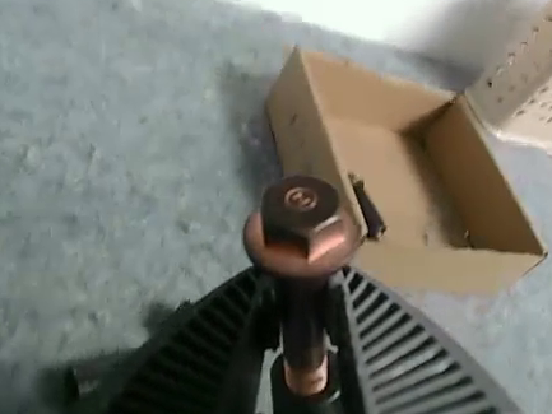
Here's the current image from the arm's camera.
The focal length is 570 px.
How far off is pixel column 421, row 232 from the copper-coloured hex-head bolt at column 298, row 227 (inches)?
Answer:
approx. 10 in
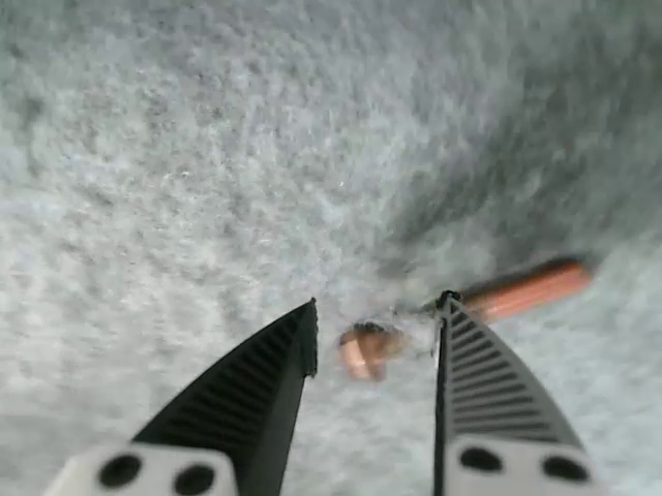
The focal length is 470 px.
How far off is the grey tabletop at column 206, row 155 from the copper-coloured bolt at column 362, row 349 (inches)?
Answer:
approx. 3 in
